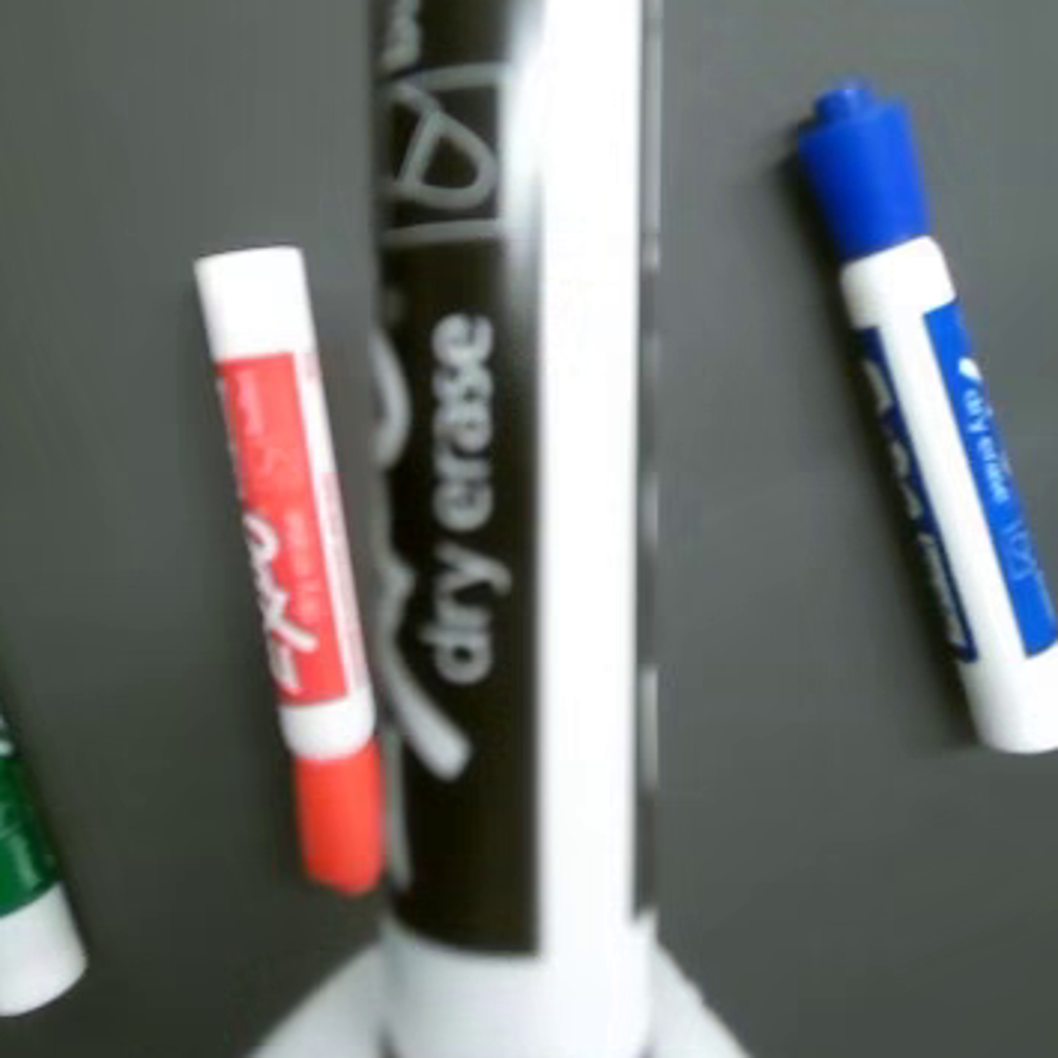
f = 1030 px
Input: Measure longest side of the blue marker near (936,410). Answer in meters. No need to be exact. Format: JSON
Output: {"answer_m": 0.12}
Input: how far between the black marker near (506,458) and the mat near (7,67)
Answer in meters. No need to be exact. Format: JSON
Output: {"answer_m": 0.18}
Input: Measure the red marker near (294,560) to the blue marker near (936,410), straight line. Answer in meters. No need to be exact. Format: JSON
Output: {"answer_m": 0.11}
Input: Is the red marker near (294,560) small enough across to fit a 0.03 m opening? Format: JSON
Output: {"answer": true}
